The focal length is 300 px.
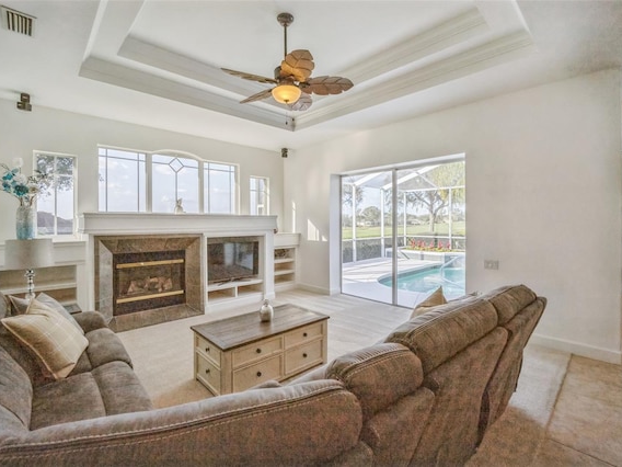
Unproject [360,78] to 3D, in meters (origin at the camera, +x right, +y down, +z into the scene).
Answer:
(0.60, -1.87, 3.58)

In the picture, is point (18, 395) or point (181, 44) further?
point (181, 44)

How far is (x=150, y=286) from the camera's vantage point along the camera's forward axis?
14.7 ft

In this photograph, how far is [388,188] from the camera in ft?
16.5

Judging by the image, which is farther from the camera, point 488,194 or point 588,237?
point 488,194

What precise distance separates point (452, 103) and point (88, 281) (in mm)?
5143

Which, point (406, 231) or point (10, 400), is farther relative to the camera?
point (406, 231)

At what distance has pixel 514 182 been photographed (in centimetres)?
348

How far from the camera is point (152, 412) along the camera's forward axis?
2.26 feet

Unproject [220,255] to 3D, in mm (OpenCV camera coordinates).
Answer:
(-1537, 382, 5032)

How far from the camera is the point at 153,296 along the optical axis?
4419 mm

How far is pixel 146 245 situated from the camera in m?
4.27

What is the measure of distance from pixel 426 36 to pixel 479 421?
3.21m

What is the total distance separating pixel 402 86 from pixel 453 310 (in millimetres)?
3055

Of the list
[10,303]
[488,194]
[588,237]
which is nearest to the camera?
[10,303]

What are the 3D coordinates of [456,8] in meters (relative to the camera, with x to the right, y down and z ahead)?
(1.23, -1.92, 2.53)

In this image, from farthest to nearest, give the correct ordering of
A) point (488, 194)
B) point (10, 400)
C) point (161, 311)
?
point (161, 311) > point (488, 194) > point (10, 400)

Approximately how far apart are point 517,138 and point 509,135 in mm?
93

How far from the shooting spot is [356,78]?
11.8 ft

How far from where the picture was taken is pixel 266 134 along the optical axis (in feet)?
16.7

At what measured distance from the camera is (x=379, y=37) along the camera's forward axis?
2945 mm

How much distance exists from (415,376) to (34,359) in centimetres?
212

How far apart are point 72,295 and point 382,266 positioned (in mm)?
4609
